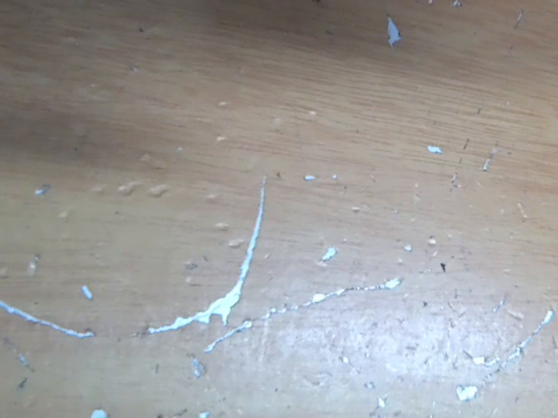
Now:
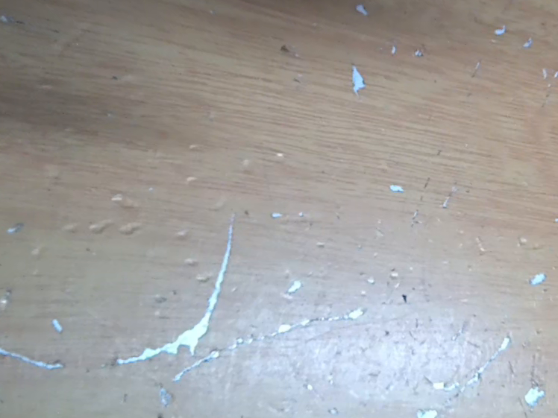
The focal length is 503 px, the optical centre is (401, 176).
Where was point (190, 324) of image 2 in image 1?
[222, 292]
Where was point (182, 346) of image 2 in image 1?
[214, 315]
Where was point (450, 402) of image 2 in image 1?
[491, 378]
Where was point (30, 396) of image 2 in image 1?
[61, 365]
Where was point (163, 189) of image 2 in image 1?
[192, 149]
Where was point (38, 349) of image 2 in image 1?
[68, 317]
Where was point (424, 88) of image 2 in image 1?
[463, 41]
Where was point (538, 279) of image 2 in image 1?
out of view
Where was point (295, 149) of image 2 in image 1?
[327, 107]
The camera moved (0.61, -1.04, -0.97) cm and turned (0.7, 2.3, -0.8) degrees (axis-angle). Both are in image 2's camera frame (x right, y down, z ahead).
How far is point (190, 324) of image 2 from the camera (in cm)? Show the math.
Match in image 1: (222, 292)
Lens distortion: small, but non-square pixels can throw off triangulation
Depth ≈ 17.0 cm
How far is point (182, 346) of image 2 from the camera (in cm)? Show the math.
Match in image 1: (214, 315)
Lens distortion: small, but non-square pixels can throw off triangulation
Depth ≈ 17.1 cm
